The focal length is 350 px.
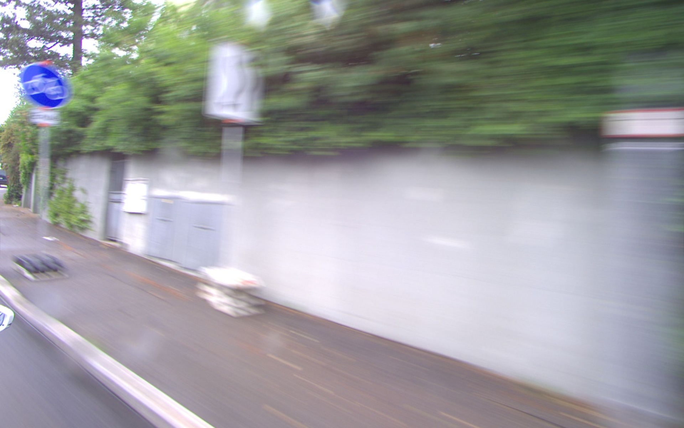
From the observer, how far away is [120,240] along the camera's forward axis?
8.14 metres

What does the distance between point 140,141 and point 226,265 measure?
398 centimetres

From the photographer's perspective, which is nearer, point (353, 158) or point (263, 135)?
point (353, 158)

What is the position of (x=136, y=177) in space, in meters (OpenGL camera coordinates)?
(-4.63, 0.99, -7.88)

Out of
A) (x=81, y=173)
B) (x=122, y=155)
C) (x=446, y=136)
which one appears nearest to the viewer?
(x=446, y=136)

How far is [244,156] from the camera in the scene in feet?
18.6

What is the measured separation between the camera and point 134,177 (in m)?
7.97

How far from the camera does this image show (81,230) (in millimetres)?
9705

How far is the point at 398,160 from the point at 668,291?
270 centimetres

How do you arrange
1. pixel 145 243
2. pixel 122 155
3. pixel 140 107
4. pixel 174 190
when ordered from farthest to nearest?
1. pixel 122 155
2. pixel 145 243
3. pixel 174 190
4. pixel 140 107

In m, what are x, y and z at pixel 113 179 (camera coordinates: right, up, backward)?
(-5.86, 1.07, -8.93)

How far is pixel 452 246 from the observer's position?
149 inches

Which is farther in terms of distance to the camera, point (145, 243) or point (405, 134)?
point (145, 243)

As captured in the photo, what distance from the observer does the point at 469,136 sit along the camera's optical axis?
3.52 meters

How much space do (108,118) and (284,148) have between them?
4.34m

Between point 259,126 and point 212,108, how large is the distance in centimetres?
71

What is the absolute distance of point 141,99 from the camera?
594 cm

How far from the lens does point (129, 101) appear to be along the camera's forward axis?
6614 millimetres

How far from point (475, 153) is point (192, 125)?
16.3 feet

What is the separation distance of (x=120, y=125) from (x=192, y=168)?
5.07 ft

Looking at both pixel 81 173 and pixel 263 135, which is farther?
pixel 81 173

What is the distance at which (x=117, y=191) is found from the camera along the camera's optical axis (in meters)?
8.87

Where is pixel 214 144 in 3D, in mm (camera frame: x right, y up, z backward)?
(-2064, 1216, -5638)
